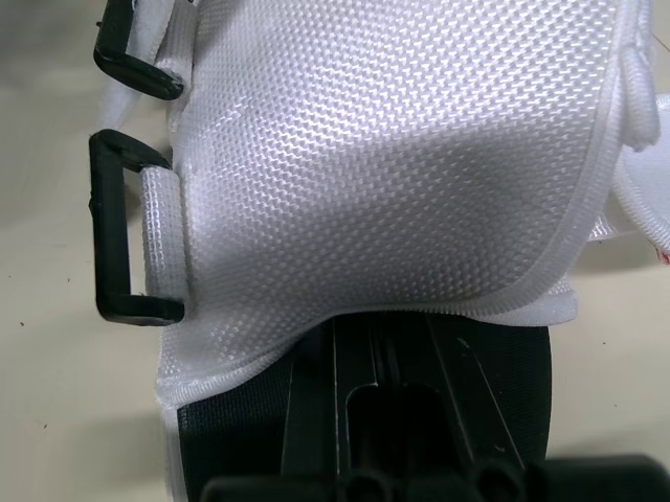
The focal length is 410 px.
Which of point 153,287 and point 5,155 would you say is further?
point 5,155

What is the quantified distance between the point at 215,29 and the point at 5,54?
0.107m

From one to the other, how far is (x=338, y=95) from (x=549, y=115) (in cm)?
3.2

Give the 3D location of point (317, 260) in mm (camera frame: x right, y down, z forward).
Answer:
(-3, 1, 66)

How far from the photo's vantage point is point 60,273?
0.110 m

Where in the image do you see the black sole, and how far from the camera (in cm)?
(237, 427), 8.2 cm

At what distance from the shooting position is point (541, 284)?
0.217ft

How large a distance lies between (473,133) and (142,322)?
59mm

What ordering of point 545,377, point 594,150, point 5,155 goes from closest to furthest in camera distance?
1. point 594,150
2. point 545,377
3. point 5,155

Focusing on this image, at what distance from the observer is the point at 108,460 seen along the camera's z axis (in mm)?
94

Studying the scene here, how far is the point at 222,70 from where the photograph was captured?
78mm

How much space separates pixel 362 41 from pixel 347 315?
4.7 cm

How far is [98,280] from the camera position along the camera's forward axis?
0.060 meters

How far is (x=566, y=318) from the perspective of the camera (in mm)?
93

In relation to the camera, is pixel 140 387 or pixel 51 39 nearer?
pixel 140 387

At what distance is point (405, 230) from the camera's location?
0.209 feet

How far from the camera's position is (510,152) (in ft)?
0.200

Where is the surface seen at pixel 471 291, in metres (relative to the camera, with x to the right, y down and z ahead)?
(0.022, 0.006, 0.066)
